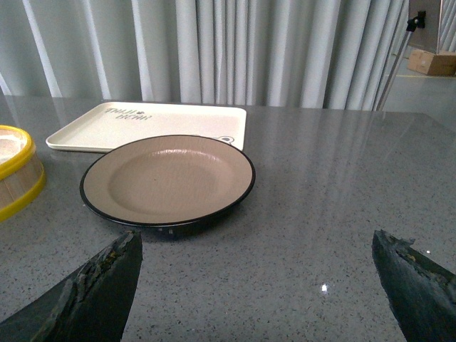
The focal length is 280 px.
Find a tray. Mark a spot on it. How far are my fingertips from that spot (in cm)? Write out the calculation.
Where the fingertips would meet: pixel (250, 238), depth ≈ 10.0 cm
Tray: pixel (112, 125), depth ≈ 64.9 cm
Ahead = object depth - fingertip depth = 64.9 - 10.0 = 54.9 cm
Right of the fingertips ≈ -27.2 cm
Down from the fingertips ≈ -13.6 cm
Straight-line distance = √(ahead² + right² + down²) = √(54.9² + (-27.2)² + (-13.6)²) = 62.8 cm
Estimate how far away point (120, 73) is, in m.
0.798
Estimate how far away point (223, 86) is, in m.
0.766
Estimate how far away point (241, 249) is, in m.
0.323
